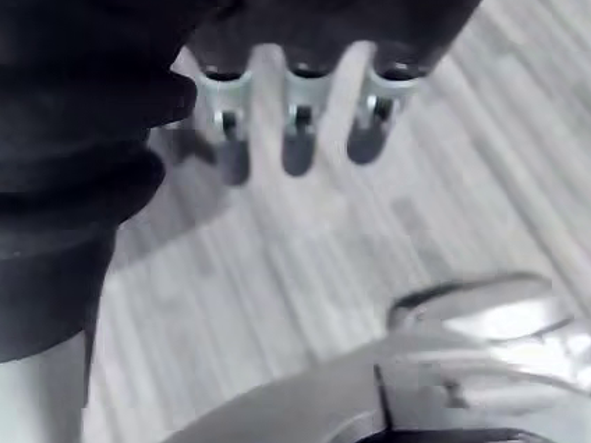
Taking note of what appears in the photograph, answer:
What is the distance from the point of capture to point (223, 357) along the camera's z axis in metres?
0.669

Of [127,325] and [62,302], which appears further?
[127,325]

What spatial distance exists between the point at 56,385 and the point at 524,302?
1.939 ft

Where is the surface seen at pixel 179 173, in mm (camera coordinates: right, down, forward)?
(-211, -87, 754)

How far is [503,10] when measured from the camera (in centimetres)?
63.8

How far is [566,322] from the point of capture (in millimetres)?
542

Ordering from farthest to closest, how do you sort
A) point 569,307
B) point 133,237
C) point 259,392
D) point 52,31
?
point 133,237
point 569,307
point 259,392
point 52,31

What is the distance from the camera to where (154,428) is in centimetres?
68.5

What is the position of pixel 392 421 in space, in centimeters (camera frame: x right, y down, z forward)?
(2.6, 5.4, 11.6)

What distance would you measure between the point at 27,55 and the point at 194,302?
691mm

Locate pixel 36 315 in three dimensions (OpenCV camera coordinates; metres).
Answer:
(-0.044, 0.016, 0.070)

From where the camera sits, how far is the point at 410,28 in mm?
78

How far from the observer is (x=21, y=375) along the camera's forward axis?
0.079m

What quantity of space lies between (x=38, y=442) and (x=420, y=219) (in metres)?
0.564

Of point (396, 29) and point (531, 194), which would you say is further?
point (531, 194)

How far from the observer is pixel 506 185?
0.591m

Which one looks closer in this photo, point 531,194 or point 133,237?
point 531,194

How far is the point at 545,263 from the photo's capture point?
0.562 metres

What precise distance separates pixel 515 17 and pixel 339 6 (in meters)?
0.691

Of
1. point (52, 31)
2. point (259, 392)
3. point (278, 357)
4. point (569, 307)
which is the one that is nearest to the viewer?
point (52, 31)

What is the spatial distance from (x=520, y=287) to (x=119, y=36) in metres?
0.613

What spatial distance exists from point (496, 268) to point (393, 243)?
13.6cm

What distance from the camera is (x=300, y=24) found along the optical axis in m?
0.076
